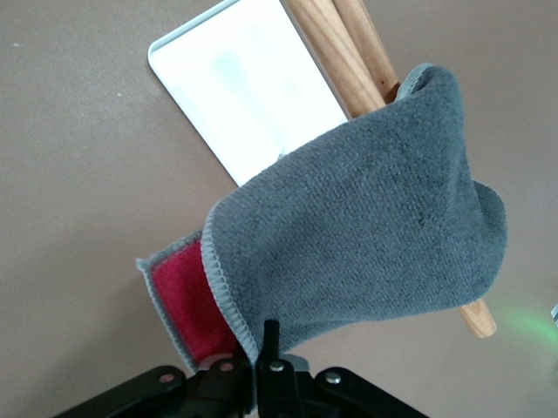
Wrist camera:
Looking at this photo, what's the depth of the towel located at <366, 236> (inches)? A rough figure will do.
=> 6in, roughly.
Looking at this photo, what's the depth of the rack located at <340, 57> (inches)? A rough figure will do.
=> 7in, roughly.
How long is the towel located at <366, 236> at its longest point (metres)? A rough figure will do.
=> 0.15m end to end.
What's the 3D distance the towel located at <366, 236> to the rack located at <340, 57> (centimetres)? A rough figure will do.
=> They're about 9cm apart.
